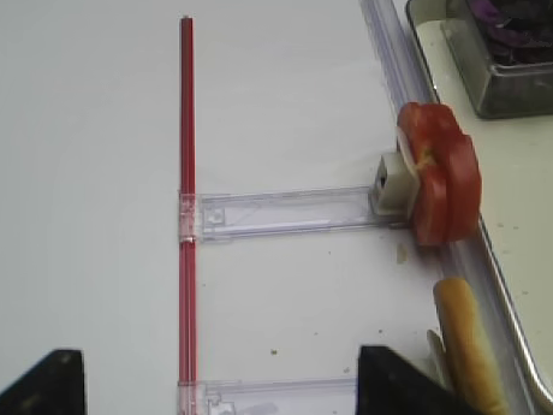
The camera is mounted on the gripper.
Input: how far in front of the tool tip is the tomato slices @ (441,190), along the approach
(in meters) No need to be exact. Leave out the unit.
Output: 0.22
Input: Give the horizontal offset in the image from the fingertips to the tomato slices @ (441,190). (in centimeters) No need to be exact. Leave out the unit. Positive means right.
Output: 13
